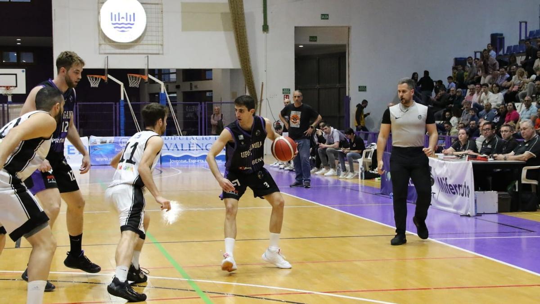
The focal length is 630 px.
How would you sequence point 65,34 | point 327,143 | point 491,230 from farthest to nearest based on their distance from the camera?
1. point 65,34
2. point 327,143
3. point 491,230

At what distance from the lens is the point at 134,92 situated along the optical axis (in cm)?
3189

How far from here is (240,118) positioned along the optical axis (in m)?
5.94

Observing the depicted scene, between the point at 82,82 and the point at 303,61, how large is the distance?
10501 millimetres

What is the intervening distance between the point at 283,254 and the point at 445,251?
1.72m

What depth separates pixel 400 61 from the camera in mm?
26656

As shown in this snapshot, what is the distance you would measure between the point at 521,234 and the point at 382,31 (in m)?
19.6

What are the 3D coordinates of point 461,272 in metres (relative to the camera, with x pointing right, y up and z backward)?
(1.76, -1.10, -5.80)

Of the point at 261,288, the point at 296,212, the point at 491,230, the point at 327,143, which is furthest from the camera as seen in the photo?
the point at 327,143

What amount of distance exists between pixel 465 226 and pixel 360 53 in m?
18.6

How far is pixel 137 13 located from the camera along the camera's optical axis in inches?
960

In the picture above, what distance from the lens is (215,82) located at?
29.7 meters

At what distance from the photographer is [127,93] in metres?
31.1

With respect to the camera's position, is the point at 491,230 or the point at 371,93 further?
the point at 371,93

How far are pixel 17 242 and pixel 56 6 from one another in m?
19.0

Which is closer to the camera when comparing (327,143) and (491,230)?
(491,230)

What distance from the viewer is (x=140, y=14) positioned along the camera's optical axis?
24438 mm

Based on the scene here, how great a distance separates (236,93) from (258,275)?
22.1 m

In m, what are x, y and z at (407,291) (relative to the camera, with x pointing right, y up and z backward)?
(1.10, -1.12, -5.11)

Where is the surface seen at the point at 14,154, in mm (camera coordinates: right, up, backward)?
(-1680, -18, -4164)

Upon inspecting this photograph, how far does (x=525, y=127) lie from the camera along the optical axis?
10156 mm

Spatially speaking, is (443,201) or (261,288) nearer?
(261,288)

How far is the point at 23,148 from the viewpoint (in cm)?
420
